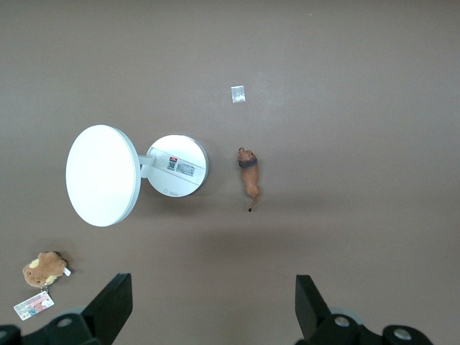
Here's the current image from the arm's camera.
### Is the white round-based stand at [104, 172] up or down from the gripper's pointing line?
In the gripper frame, pointing straight at the white round-based stand at [104, 172] requires the gripper to move up.

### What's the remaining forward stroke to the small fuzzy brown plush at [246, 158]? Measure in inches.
Still 12.5 in.

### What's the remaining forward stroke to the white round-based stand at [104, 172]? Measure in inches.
Still 6.0 in.

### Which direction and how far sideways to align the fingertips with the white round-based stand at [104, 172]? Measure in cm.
My estimate is 13.3 cm left.

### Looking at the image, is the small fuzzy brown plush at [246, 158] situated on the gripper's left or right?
It's right for the small fuzzy brown plush at [246, 158].

